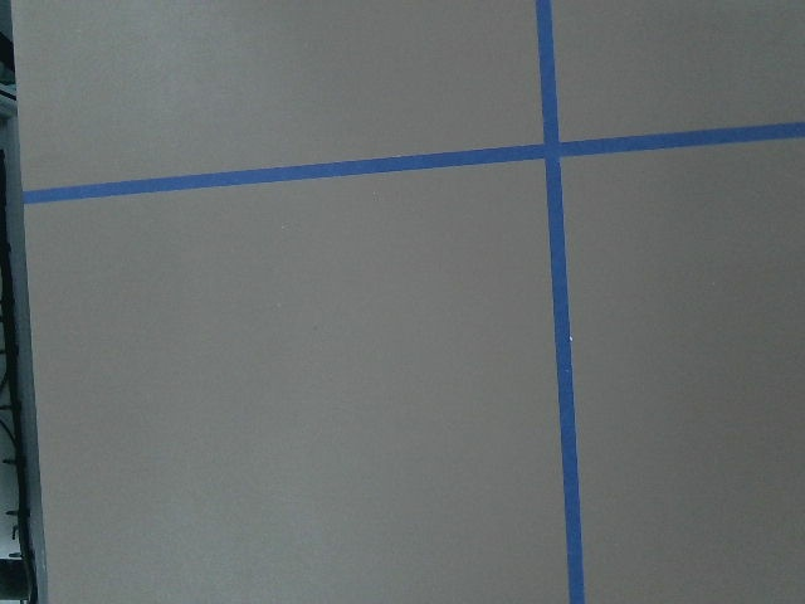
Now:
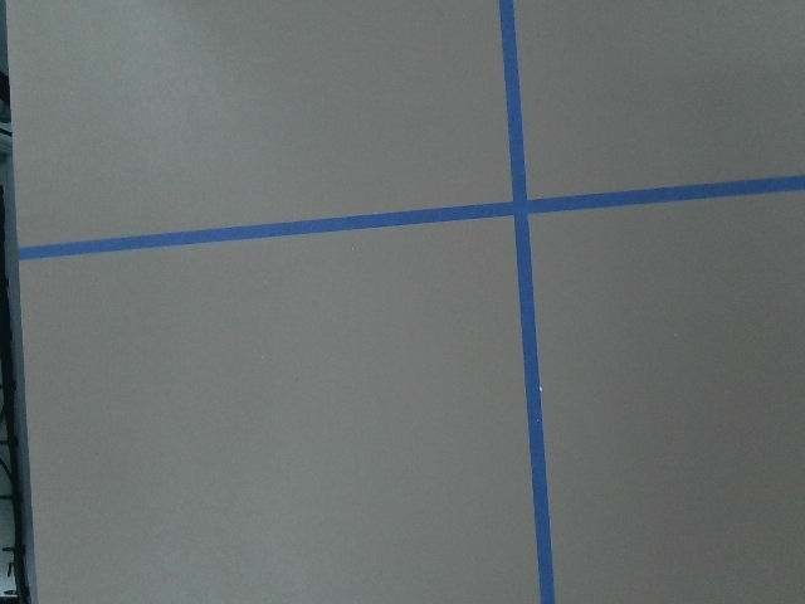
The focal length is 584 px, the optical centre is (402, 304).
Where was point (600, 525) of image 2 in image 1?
[628, 479]
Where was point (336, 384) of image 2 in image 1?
[357, 334]
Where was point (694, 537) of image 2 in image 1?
[725, 492]
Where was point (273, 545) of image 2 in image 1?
[291, 498]
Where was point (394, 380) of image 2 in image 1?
[417, 331]
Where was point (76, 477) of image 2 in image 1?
[87, 430]
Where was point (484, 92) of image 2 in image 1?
[515, 28]
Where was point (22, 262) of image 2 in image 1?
[27, 207]
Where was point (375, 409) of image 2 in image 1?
[397, 360]
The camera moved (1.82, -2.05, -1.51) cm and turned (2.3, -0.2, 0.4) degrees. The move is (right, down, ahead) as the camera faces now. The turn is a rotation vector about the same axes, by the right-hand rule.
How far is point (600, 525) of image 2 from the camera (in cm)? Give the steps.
Match in image 1: (628, 479)
Lens distortion: small
Corrected for the turn = (628, 479) rotated by (-2.3, 0.2, -0.4) degrees = (635, 504)
Parallax in x = 635 - 600 = 35 px
Pixels from centre = 635 - 402 = 233 px
Depth = (focal length · move right - pixels from centre · move ahead) / parallax = (584 · 1.82 - 233 · (-1.51)) / 35 = (1062.88 - (-351.83)) / 35 = 1414.71 / 35 = 40.4 cm
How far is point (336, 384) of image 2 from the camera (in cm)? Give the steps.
Match in image 1: (357, 334)
Lens distortion: small
Corrected for the turn = (357, 334) rotated by (-2.3, 0.2, -0.4) degrees = (359, 358)
Parallax in y = 358 - 384 = -26 px
Pixels from centre = 358 - 304 = 54 px
Depth = (focal length · move down - pixels from centre · move ahead) / parallax = (584 · (-2.05) - 54 · (-1.51)) / (-26) = (-1197.2 - (-81.54)) / (-26) = -1115.66 / (-26) = 42.9 cm
